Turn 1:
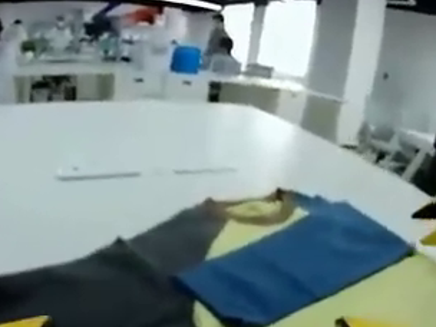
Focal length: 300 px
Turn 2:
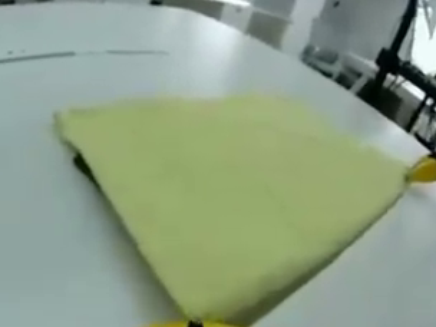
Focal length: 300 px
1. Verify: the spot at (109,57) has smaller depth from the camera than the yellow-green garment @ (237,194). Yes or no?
no
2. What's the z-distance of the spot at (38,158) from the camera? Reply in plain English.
Estimated at 19.9 cm.
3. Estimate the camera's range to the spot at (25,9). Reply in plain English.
63.6 cm from the camera.
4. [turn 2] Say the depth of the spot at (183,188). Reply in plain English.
The spot at (183,188) sits about 21.4 cm away.
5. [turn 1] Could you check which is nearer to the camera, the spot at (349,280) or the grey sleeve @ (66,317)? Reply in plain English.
The grey sleeve @ (66,317), I think.
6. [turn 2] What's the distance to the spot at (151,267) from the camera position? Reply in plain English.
Depth: 15.3 cm.
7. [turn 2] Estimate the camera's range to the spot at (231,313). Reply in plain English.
About 14.0 cm.
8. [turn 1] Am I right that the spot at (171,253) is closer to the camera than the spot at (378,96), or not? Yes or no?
yes
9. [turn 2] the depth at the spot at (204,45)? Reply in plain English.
Depth: 61.8 cm.
